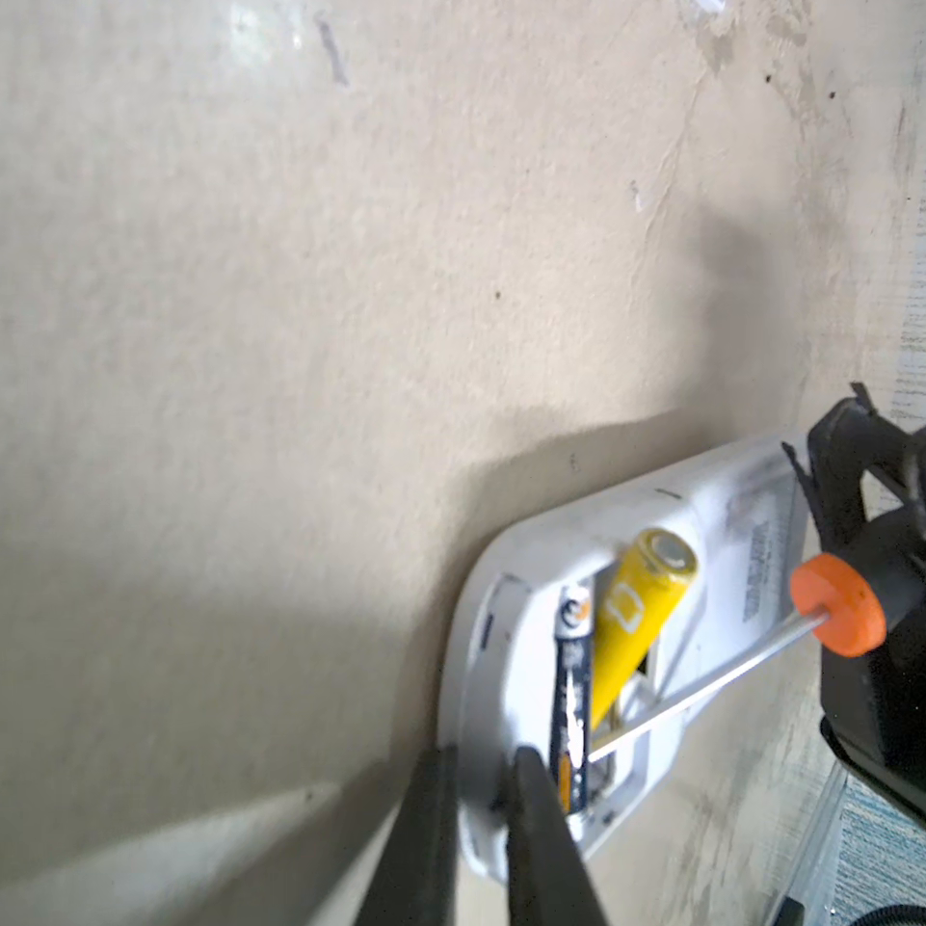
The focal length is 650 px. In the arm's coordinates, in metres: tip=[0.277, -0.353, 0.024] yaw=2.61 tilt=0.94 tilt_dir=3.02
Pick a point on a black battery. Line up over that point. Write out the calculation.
Black battery: at (572, 697)
Spot straight below the gripper: (474, 787)
Gap right in the picture ~ 0.014 m
Gap up in the picture ~ 0.009 m
Picture right, in the arm's axes = (cos(yaw), sin(yaw)) = (cos(2.61), sin(2.61)) = (-0.862, 0.507)
Picture up, in the arm's axes = (-sin(yaw), cos(yaw)) = (-0.507, -0.862)
Move = gap right * picture right + gap up * picture up = 0.014 * (-0.862, 0.507) + 0.009 * (-0.507, -0.862) = (-0.017, -0.001) m
New position = tip + move = (0.277, -0.353) + (-0.017, -0.001) = (0.260, -0.354) m
Distance to move = sqrt((-0.017)**2 + (-0.001)**2) = 0.017 m
Already lined up (within 0.02 m)? 0.017 < 0.02, so yes
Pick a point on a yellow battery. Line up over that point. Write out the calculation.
Yellow battery: at (638, 618)
Spot straight below the gripper: (474, 787)
Gap right in the picture ~ 0.027 m
Gap up in the picture ~ 0.018 m
Picture right, in the arm's axes = (cos(yaw), sin(yaw)) = (cos(2.61), sin(2.61)) = (-0.862, 0.507)
Picture up, in the arm's axes = (-sin(yaw), cos(yaw)) = (-0.507, -0.862)
Move = gap right * picture right + gap up * picture up = 0.027 * (-0.862, 0.507) + 0.018 * (-0.507, -0.862) = (-0.032, -0.002) m
New position = tip + move = (0.277, -0.353) + (-0.032, -0.002) = (0.245, -0.355) m
Distance to move = sqrt((-0.032)**2 + (-0.002)**2) = 0.032 m
Already lined up (within 0.02 m)? 0.032 >= 0.02, so no
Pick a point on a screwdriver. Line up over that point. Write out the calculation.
Screwdriver: at (842, 605)
Spot straight below the gripper: (474, 787)
Gap right in the picture ~ 0.072 m
Gap up in the picture ~ 0.011 m
Picture right, in the arm's axes = (cos(yaw), sin(yaw)) = (cos(2.61), sin(2.61)) = (-0.862, 0.507)
Picture up, in the arm's axes = (-sin(yaw), cos(yaw)) = (-0.507, -0.862)
Move = gap right * picture right + gap up * picture up = 0.072 * (-0.862, 0.507) + 0.011 * (-0.507, -0.862) = (-0.068, 0.027) m
New position = tip + move = (0.277, -0.353) + (-0.068, 0.027) = (0.209, -0.326) m
Distance to move = sqrt((-0.068)**2 + 0.027**2) = 0.073 m
Already lined up (within 0.02 m)? 0.073 >= 0.02, so no
